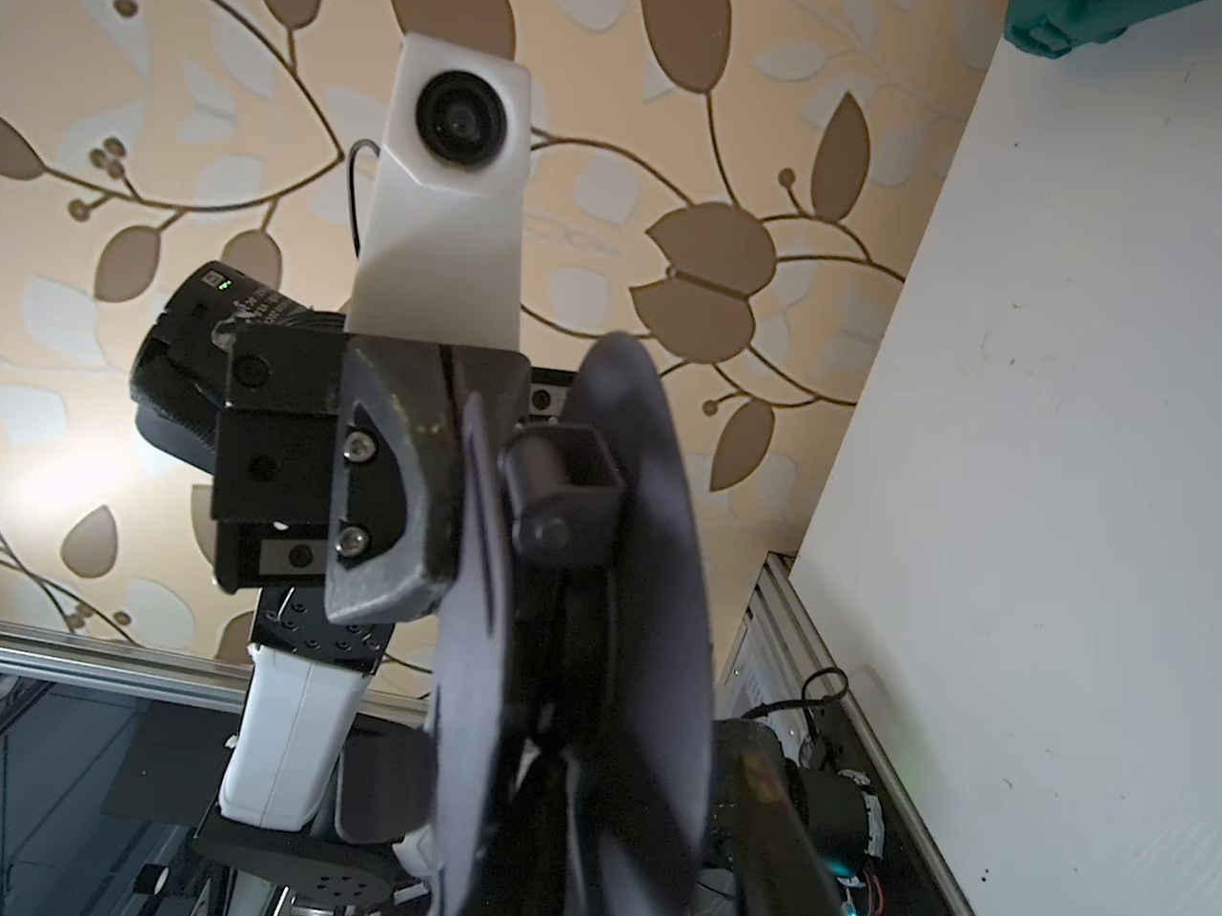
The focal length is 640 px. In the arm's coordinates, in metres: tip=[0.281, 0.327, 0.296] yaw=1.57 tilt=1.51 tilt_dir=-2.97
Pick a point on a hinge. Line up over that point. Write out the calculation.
Hinge: pixel (560, 485)
Spot straight below the gripper: (651, 795)
Gap right in the picture ≈ 0.035 m, ignoring height (the point only appears left of the landing spot because of the viewpoint)
Gap up in the picture ≈ 0.018 m
Picture right, in the arm's axes = (cos(yaw), sin(yaw)) = (cos(1.57), sin(1.57)) = (0.001, 1.000)
Picture up, in the arm's axes = (-sin(yaw), cos(yaw)) = (-1.000, 0.001)
Move = gap right × picture right + gap up × picture up = 0.035 × (0.001, 1.000) + 0.018 × (-1.000, 0.001) = (-0.018, 0.035) m
New position = tip + move = (0.281, 0.327) + (-0.018, 0.035) = (0.263, 0.362) m
Distance to move = √((-0.018)² + 0.035²) = 0.039 m
Already lined up (within 0.02 m)? 0.039 ≥ 0.02, so no
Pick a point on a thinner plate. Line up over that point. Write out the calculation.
Thinner plate: pixel (472, 622)
Spot straight below the gripper: (651, 795)
Gap right in the picture ≈ 0.009 m, ignoring height (the point only appears left of the landing spot because of the viewpoint)
Gap up in the picture ≈ 0.015 m
Picture right, in the arm's axes = (cos(yaw), sin(yaw)) = (cos(1.57), sin(1.57)) = (0.001, 1.000)
Picture up, in the arm's axes = (-sin(yaw), cos(yaw)) = (-1.000, 0.001)
Move = gap right × picture right + gap up × picture up = 0.009 × (0.001, 1.000) + 0.015 × (-1.000, 0.001) = (-0.015, 0.009) m
New position = tip + move = (0.281, 0.327) + (-0.015, 0.009) = (0.266, 0.336) m
Distance to move = √((-0.015)² + 0.009²) = 0.017 m
Already lined up (within 0.02 m)? 0.017 < 0.02, so yes
